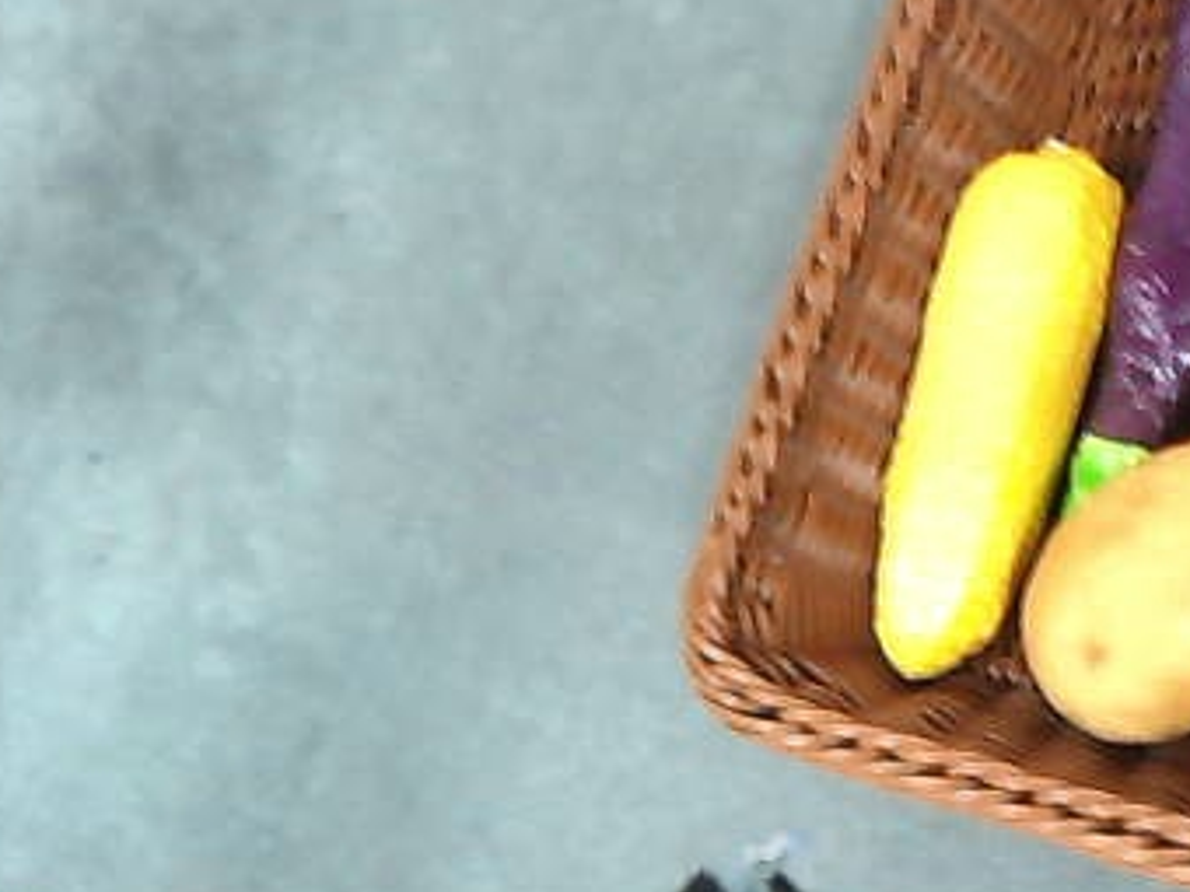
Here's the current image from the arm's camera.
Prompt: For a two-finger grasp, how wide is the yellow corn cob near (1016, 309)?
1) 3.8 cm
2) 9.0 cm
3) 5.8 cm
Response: 1)

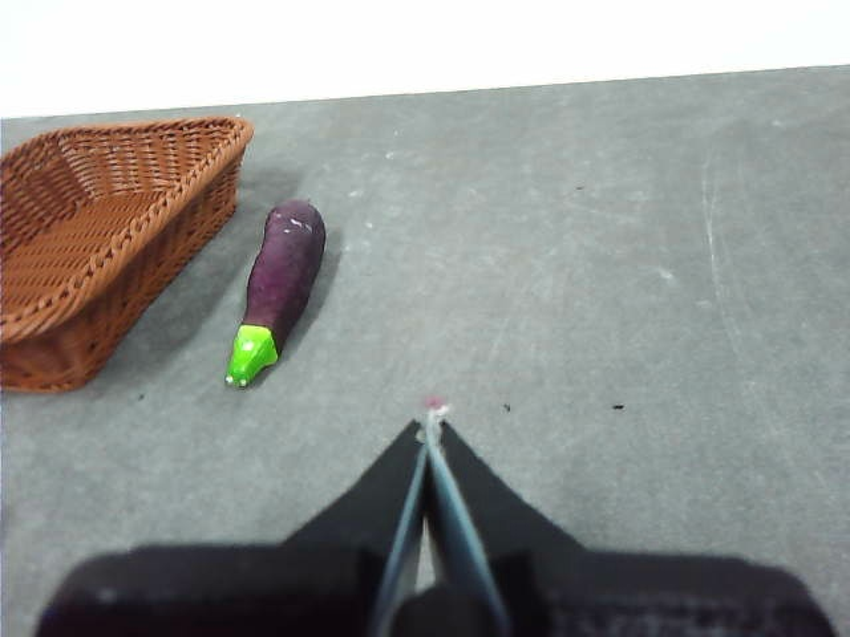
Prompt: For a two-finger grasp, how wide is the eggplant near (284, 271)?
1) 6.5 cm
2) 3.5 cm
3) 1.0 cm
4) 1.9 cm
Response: 2)

